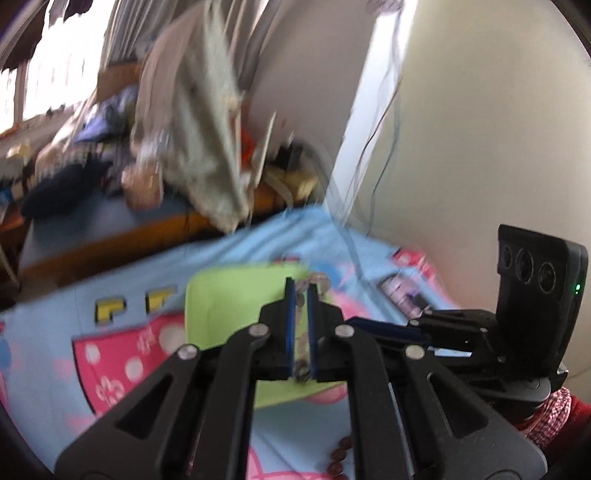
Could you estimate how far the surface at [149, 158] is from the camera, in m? Roughly 0.333 metres
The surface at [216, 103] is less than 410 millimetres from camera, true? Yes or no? Yes
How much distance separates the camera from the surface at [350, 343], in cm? Roughly 6.8 centimetres
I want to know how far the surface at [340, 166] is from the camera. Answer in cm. Roughly 50.3 centimetres
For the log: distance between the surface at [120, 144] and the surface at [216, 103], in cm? Roughly 58.0 centimetres
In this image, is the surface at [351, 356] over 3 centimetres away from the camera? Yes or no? Yes
